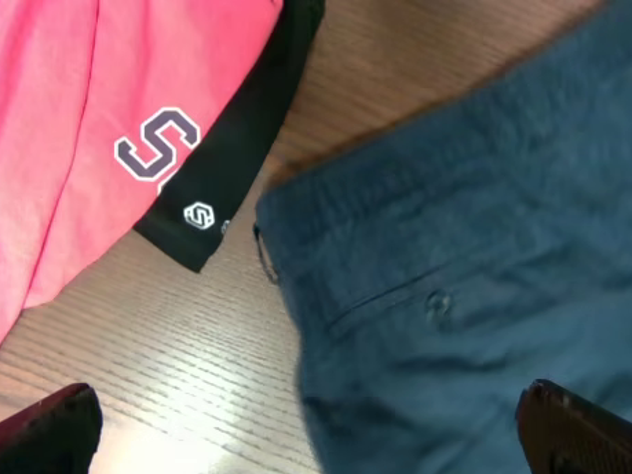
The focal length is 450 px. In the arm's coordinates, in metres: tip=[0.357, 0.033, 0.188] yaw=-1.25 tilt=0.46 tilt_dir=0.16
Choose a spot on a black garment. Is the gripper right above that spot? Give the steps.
Black garment: at (211, 183)
Where the gripper would land: (285, 299)
Error right in the image ≈ -0.047 m
Error up in the image ≈ 0.074 m
Image right, in the arm's axes = (cos(yaw), sin(yaw)) = (cos(-1.25), sin(-1.25)) = (0.315, -0.949)
Image up, in the arm's axes = (-sin(yaw), cos(yaw)) = (0.949, 0.315)
Move = error right · image right + error up · image up = -0.047 · (0.315, -0.949) + 0.074 · (0.949, 0.315) = (0.055, 0.068) m
Target = tip + move = (0.357, 0.033) + (0.055, 0.068) = (0.412, 0.101) m
Length of the move = √(0.055² + 0.068²) = 0.087 m
Lined up (within 0.02 m)? 0.087 ≥ 0.02, so no
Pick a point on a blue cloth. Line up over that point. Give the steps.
Blue cloth: at (507, 250)
Where the gripper would land: (285, 299)
Error right in the image ≈ 0.149 m
Error up in the image ≈ 0.034 m
Image right, in the arm's axes = (cos(yaw), sin(yaw)) = (cos(-1.25), sin(-1.25)) = (0.315, -0.949)
Image up, in the arm's axes = (-sin(yaw), cos(yaw)) = (0.949, 0.315)
Move = error right · image right + error up · image up = 0.149 · (0.315, -0.949) + 0.034 · (0.949, 0.315) = (0.079, -0.131) m
Target = tip + move = (0.357, 0.033) + (0.079, -0.131) = (0.436, -0.098) m
Length of the move = √(0.079² + (-0.131)²) = 0.153 m
Lined up before moving (within 0.02 m)? 0.153 ≥ 0.02, so no
